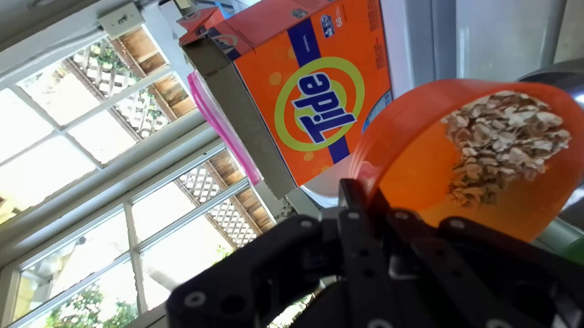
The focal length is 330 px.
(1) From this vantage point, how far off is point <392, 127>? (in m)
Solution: 0.151
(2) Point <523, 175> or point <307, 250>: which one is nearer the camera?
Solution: point <307, 250>
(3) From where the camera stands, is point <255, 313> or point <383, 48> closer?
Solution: point <255, 313>
